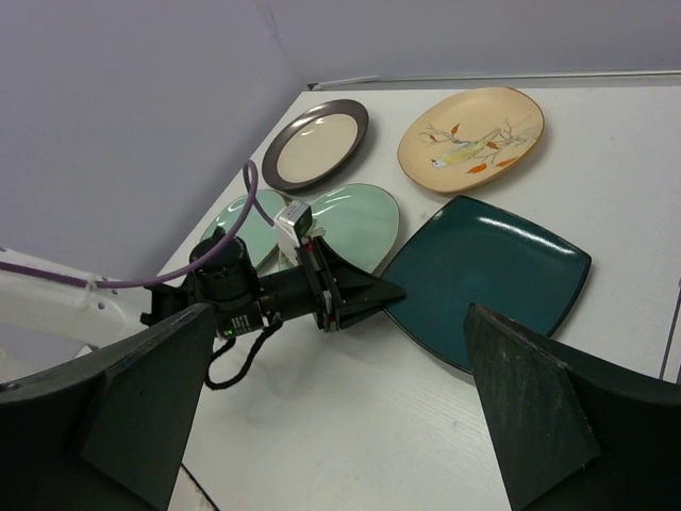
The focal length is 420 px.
I need to know whether the teal plate @ (x=495, y=272) is less than 200 mm from the hand's fingertips.
No.
